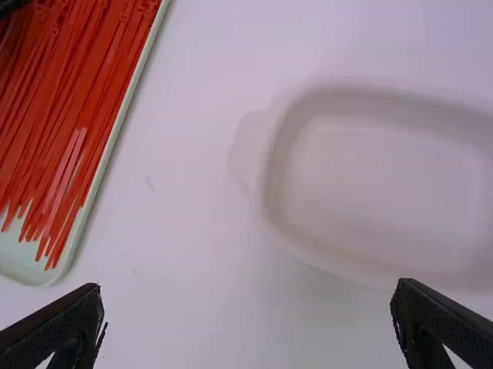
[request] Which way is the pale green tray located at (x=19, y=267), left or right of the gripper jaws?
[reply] Left
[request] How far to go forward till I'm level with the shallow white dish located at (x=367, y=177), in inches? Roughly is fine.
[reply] 6 inches
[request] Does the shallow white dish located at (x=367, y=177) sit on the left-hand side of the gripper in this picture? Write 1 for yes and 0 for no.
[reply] 0
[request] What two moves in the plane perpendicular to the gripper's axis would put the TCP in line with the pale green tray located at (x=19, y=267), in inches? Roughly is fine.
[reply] 9 inches left, 5 inches down
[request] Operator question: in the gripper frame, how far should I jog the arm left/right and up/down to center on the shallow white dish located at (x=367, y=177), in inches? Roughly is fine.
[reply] 4 inches right, then 1 inch down
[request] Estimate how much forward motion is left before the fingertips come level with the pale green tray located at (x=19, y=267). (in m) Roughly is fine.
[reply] 0.16 metres
